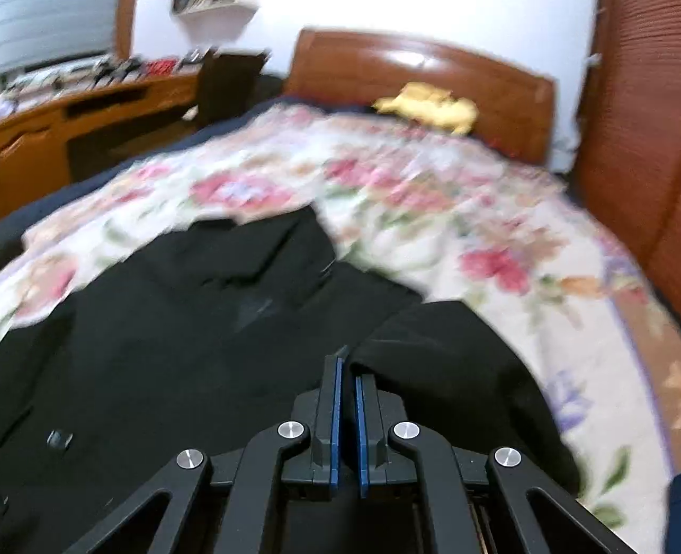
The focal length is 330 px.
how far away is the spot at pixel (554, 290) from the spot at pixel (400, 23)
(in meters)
Looks like 1.613 m.

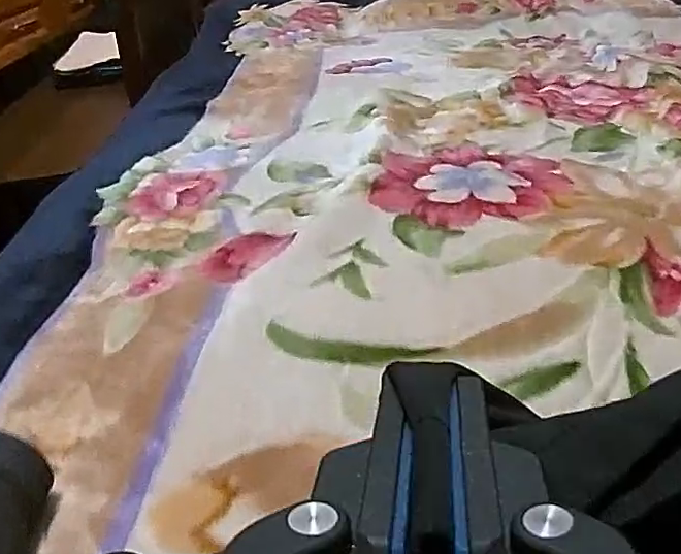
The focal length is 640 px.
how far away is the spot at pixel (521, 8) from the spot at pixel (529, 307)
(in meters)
Looks like 1.075 m.

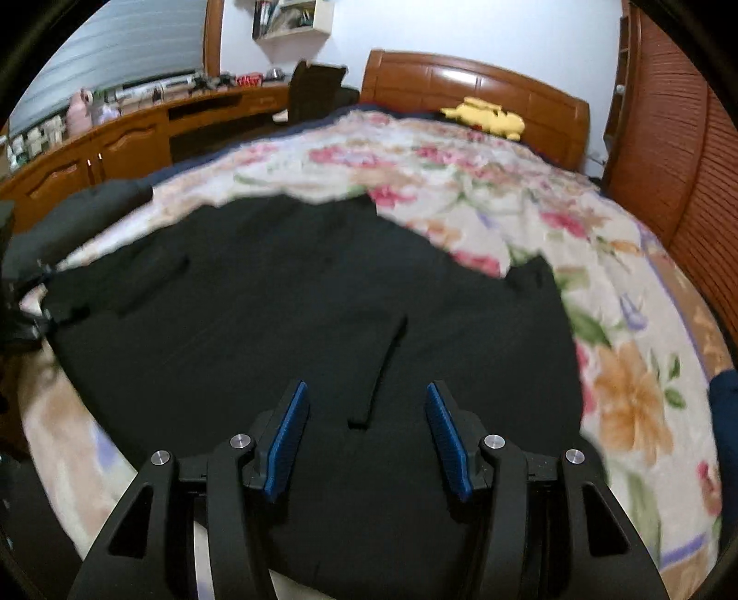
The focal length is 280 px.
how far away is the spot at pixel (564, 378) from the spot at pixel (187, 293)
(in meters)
Looks like 0.285 m.

